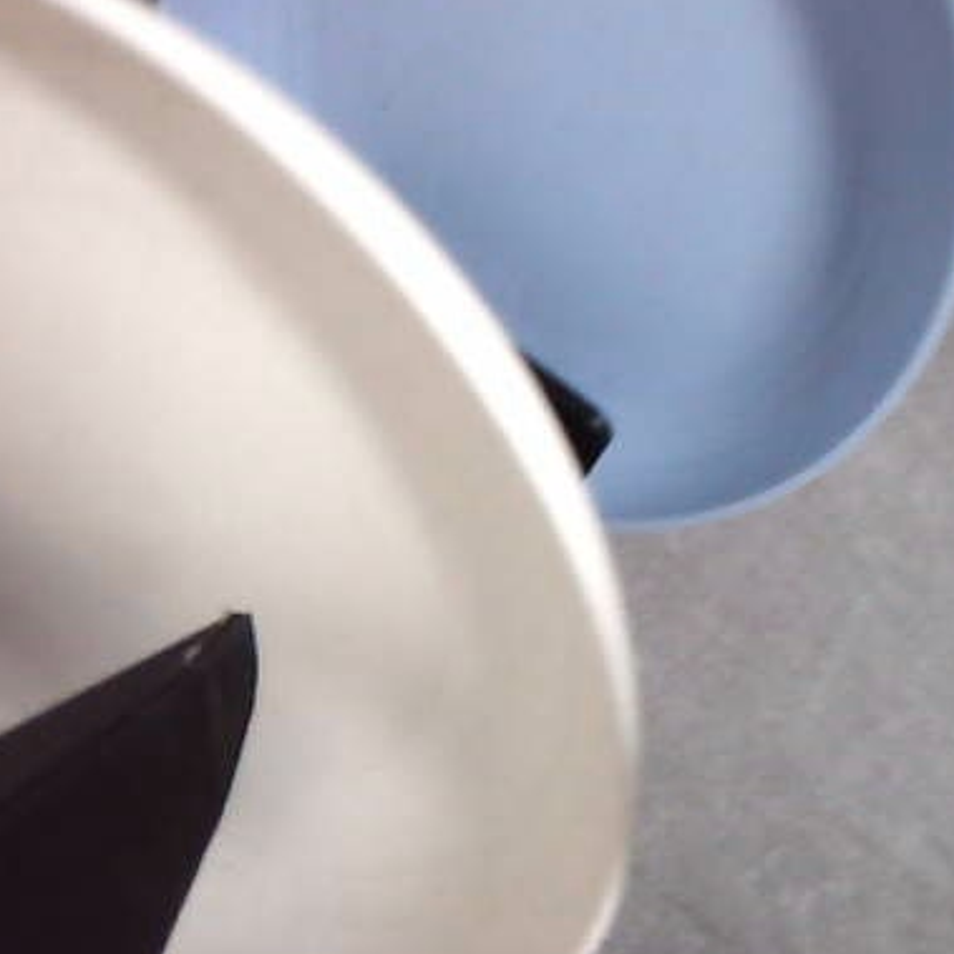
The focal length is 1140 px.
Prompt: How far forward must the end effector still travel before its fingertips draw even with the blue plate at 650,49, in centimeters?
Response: Along the gripper's pointing direction, the blue plate at 650,49 lies ahead of the fingertips by 14.4 cm.

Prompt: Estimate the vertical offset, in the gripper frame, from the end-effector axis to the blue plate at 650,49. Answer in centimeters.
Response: The TCP, moving up or down in the gripper's own frame to center on the blue plate at 650,49, needs to go 5.9 cm up.

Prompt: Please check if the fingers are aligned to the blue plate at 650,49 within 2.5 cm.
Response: no

